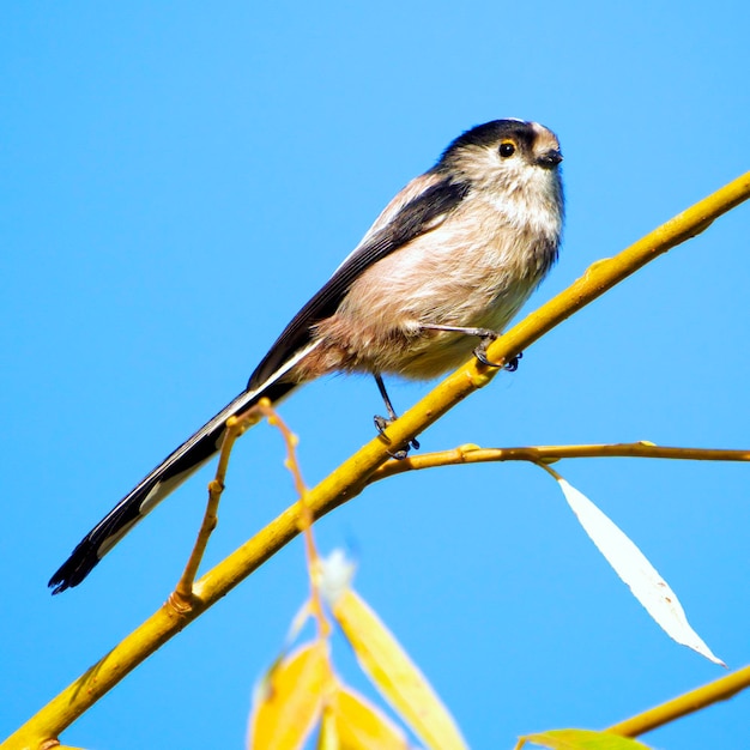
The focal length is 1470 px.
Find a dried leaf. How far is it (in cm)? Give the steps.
Pixel: (636, 573)
Edges: (557, 477), (720, 664)
Apparent span = sqrt((720 - 557)^2 + (664 - 477)^2) = 248 px
Real span ≈ 5.5 cm
Depth = focal length * real span / apparent span = 1470 * 5.5 / 248 = 32.6 cm
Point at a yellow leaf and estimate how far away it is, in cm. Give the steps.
Pixel: (581, 741)
Edges: (521, 738), (646, 745)
Apparent span = sqrt((646 - 521)^2 + (745 - 738)^2) = 125 px
Real span ≈ 2.2 cm
Depth = focal length * real span / apparent span = 1470 * 2.2 / 125 = 25.9 cm
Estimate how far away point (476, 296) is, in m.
0.475
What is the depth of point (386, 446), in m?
0.312
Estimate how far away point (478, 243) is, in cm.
48.4
